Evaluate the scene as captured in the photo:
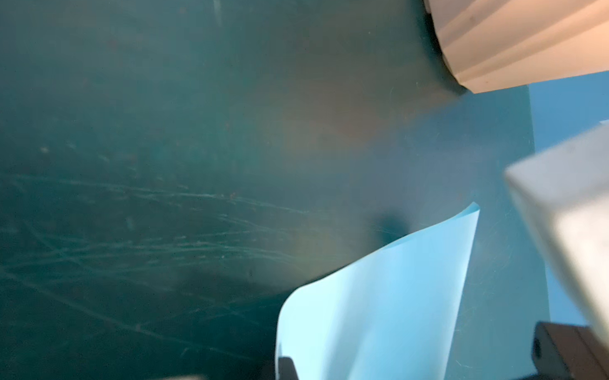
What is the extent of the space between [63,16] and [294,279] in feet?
0.323

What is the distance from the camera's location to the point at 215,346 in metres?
0.082

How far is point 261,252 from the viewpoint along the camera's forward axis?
9.6 cm

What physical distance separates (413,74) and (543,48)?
0.071 meters

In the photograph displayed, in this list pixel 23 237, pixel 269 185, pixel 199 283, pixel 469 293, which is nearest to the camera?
pixel 23 237

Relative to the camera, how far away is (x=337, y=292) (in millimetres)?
118

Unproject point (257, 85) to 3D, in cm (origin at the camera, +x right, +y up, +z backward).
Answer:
(-1.7, 3.5, -10.0)

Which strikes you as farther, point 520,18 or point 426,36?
point 426,36

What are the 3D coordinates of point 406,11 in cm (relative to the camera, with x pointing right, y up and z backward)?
(6.2, 10.3, -18.1)

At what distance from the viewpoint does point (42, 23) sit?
59 mm

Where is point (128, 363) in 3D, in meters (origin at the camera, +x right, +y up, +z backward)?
(-0.045, -0.041, -0.066)

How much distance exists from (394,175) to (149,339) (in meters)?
0.135

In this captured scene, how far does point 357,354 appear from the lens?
0.124m

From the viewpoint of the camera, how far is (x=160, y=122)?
0.076m

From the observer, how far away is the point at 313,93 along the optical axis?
0.392ft

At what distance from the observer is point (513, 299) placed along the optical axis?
30.8cm

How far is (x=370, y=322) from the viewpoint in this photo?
0.132 metres

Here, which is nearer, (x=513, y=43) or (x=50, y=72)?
(x=50, y=72)

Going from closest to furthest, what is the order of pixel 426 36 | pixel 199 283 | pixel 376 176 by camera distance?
pixel 199 283, pixel 376 176, pixel 426 36

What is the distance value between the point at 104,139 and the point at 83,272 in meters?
0.031

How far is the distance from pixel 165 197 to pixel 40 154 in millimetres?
28

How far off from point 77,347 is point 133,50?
7.1cm

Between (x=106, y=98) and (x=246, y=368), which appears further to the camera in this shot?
(x=246, y=368)
